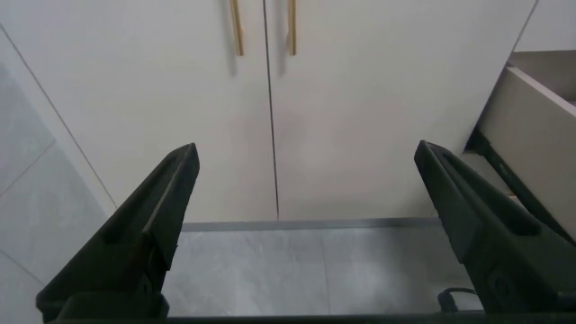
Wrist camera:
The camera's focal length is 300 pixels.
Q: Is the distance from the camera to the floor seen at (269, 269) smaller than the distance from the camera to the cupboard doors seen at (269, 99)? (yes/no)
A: No
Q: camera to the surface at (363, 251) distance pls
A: Its depth is about 82.2 cm.
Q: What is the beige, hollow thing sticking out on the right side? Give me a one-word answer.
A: Drawer
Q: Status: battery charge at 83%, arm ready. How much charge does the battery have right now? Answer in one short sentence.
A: The battery charge is at 83%.
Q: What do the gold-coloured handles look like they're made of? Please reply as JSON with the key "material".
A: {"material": "metal"}
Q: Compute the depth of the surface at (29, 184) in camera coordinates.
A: Roughly 51.6 cm.
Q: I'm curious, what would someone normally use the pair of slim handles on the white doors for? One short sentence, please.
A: They are used to pull the doors open.
